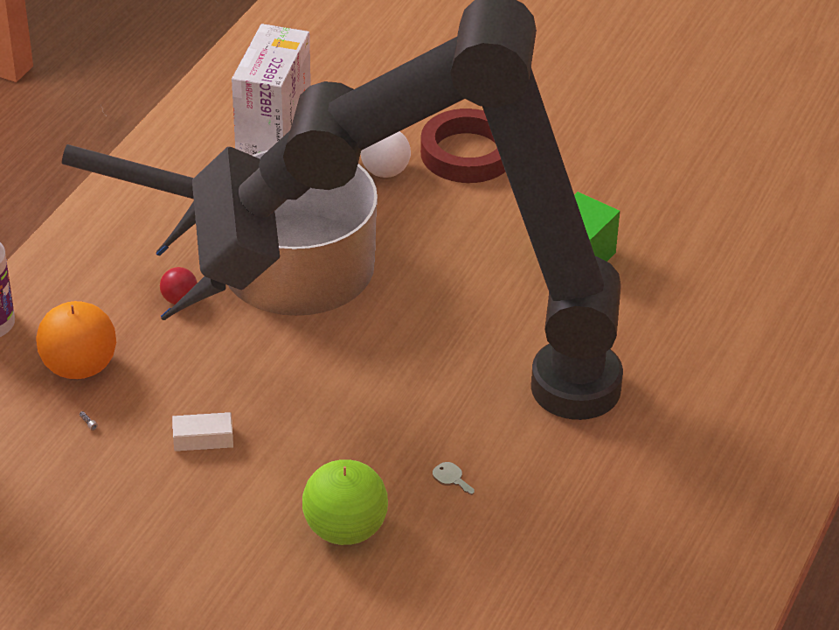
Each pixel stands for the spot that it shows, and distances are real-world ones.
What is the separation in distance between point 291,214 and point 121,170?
212 millimetres

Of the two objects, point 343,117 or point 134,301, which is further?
point 134,301

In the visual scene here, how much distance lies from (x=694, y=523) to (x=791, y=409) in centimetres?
19.2

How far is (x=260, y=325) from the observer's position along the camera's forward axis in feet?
7.430

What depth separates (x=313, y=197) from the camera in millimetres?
2377

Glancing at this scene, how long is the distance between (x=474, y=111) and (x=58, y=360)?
61.7cm

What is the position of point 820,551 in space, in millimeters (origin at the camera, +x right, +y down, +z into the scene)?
(528, 311, 2843)

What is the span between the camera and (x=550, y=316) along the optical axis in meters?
2.088

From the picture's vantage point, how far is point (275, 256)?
6.765 ft

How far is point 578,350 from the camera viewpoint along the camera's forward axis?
2.111 metres

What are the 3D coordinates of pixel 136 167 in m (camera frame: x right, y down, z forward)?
(-0.299, -0.155, 2.280)

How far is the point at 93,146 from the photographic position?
3.453 m

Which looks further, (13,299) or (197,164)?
(197,164)

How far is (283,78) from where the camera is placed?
232.7 centimetres

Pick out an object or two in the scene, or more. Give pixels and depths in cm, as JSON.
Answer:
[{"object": "block", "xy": [203, 431], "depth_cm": 211.9}]

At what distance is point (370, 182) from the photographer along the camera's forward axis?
229.3cm

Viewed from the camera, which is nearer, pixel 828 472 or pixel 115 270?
pixel 828 472

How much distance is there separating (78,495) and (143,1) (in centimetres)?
182.7
